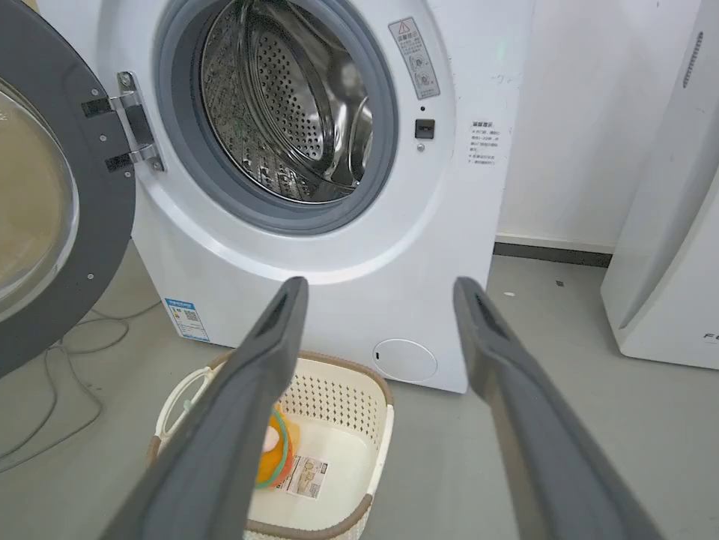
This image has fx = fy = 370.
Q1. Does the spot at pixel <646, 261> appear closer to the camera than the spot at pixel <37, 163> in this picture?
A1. No.

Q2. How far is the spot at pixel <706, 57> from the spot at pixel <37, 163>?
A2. 88.9 cm.

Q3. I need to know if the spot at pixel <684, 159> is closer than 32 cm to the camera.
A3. No.

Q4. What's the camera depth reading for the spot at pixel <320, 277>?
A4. 59.0 cm.

